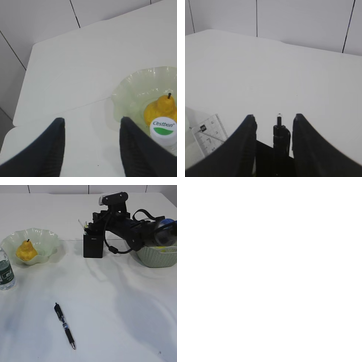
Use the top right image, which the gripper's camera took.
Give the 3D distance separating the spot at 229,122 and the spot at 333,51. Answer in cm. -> about 55.0 centimetres
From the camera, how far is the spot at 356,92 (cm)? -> about 46.0 centimetres
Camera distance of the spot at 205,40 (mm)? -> about 794 millimetres
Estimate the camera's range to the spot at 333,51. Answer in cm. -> about 73.7 centimetres
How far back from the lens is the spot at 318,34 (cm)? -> about 73.2 centimetres
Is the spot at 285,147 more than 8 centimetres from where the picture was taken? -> yep
